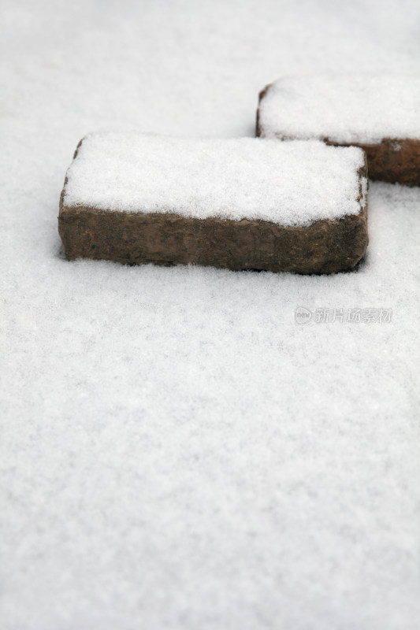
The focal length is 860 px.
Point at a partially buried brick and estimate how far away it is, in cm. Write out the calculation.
Pixel: (214, 204)
Edges: (61, 197), (366, 209)
Size in the image = √((366 - 61)² + (209 - 197)²) = 305 px
Real size ≈ 20.5 cm
Distance from the camera = focal length × real size / size in the image = 860 × 20.5 / 305 = 57.8 cm
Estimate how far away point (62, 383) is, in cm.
53.0
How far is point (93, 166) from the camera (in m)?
0.594
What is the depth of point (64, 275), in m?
0.589
